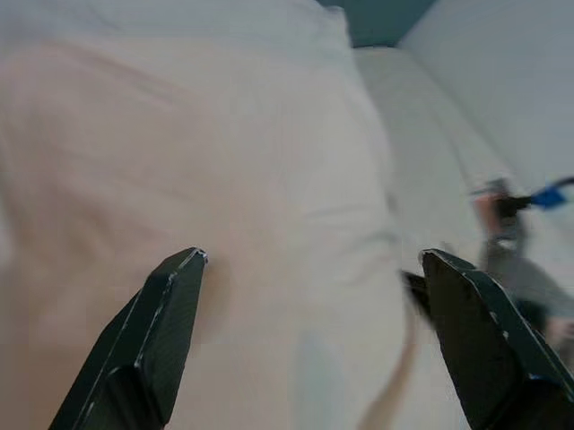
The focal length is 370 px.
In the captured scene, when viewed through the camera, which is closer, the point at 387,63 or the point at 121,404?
the point at 121,404

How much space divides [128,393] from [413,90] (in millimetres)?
906

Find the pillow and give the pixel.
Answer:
(270, 224)

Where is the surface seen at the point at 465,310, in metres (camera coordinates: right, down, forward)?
(0.041, 0.023, 0.086)

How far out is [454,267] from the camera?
0.310ft

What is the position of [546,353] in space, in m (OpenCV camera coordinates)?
(0.048, 0.026, 0.068)

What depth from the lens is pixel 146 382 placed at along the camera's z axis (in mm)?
69

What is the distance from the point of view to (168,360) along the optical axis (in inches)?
3.14

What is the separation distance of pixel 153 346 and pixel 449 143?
887mm

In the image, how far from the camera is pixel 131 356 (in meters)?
0.067

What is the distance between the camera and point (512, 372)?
0.225ft

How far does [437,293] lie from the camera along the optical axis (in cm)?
10.1

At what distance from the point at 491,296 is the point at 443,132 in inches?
33.62

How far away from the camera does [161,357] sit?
76 millimetres

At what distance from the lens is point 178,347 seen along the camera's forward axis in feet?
0.283

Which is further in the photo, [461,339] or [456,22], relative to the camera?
[456,22]
